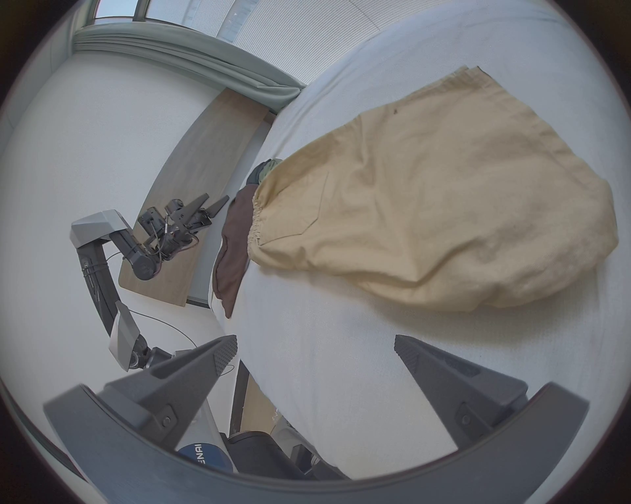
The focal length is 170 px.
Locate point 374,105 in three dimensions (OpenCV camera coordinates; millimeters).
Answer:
(106, -261, 233)

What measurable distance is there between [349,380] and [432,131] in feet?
0.893

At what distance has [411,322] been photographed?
0.116 meters

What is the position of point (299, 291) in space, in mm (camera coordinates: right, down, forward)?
(-21, 54, 236)

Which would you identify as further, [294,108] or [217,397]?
[217,397]

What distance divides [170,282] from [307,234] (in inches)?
35.12

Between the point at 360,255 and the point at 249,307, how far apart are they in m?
0.300

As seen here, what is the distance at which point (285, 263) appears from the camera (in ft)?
0.787

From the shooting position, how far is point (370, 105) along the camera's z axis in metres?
0.242

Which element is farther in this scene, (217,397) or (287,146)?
(217,397)

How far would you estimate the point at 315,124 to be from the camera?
408mm

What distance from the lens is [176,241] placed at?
12.37 inches

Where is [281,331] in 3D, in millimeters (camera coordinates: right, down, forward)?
(-50, 118, 239)

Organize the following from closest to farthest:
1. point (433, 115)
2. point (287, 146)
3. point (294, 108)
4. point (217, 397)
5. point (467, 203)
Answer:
1. point (467, 203)
2. point (433, 115)
3. point (287, 146)
4. point (294, 108)
5. point (217, 397)

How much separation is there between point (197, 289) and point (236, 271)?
585 millimetres

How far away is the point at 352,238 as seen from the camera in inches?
6.02

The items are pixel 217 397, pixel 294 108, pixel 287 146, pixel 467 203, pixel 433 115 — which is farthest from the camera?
pixel 217 397

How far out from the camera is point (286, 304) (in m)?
0.252

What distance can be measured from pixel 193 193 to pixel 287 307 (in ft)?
3.030

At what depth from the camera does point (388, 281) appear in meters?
0.119

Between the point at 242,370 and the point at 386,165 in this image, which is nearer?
the point at 386,165

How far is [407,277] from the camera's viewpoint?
107 mm

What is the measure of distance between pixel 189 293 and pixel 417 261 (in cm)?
103.2
